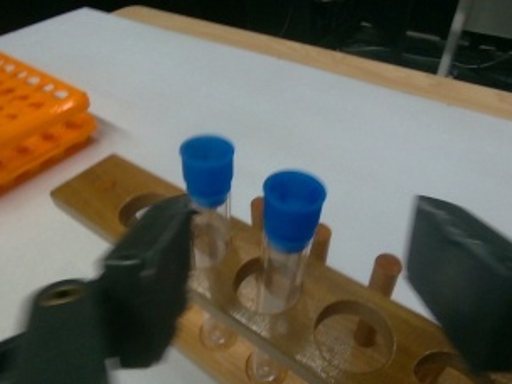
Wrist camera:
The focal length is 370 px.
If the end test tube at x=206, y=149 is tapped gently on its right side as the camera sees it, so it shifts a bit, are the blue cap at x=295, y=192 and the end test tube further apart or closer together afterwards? further apart
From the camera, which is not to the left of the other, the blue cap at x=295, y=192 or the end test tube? the blue cap
